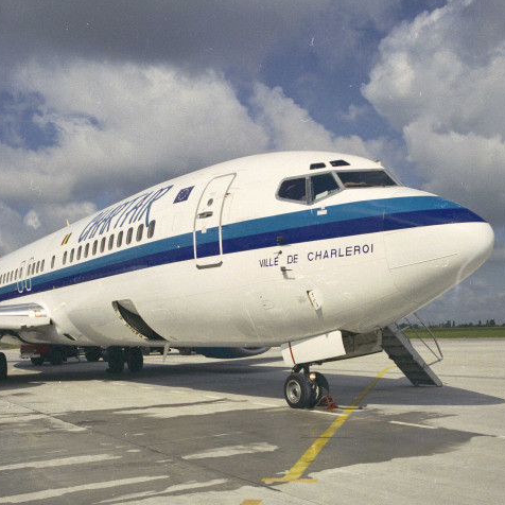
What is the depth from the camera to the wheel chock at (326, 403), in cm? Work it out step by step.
Opposite edges: (317, 403), (338, 408)
True span across the view ≈ 34.8 cm
Apparent span = √((338 - 317)² + (408 - 403)²) = 22 px
Focal length ≈ 590 px
Depth = focal length × true span / apparent span = 590 × 34.8 / 22 = 933.3 cm
